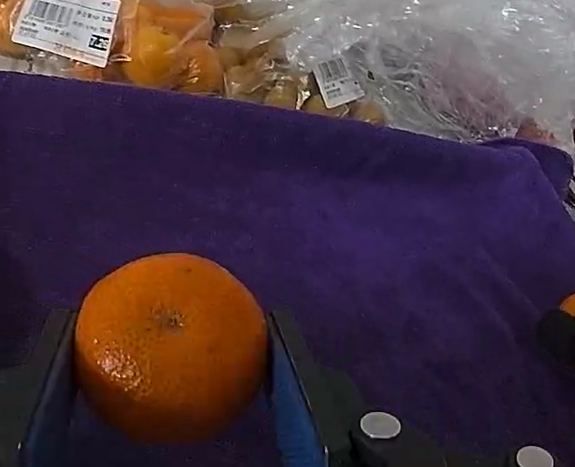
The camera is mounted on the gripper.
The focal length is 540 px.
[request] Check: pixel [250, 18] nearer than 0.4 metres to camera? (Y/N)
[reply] Y
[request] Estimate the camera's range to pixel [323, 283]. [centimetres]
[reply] 22.1
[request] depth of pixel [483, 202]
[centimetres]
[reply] 31.4
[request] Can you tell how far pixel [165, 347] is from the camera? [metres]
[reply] 0.098
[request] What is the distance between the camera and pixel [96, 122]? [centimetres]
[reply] 19.4
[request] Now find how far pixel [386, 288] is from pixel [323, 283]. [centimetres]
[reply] 3.2
